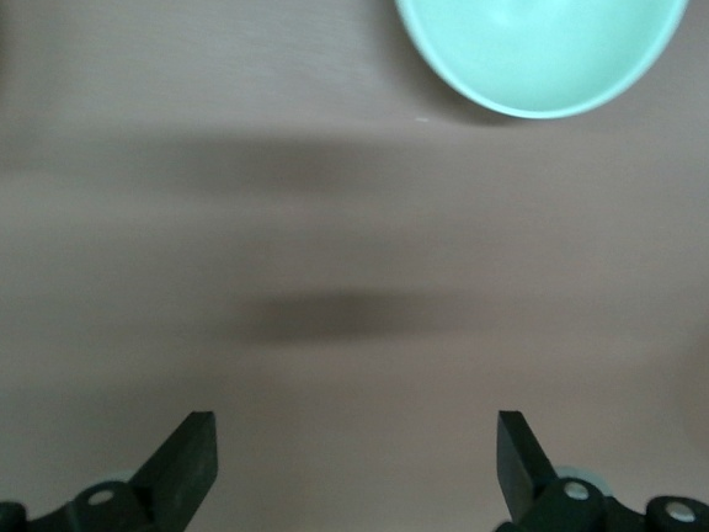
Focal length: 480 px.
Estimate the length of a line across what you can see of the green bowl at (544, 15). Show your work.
Physical size: about 11.9 cm
Edges: (406, 30), (675, 30)
Apparent size = 675 - 406 = 269 px
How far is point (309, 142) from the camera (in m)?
0.255
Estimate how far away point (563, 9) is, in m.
0.237
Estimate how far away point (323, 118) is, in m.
0.253
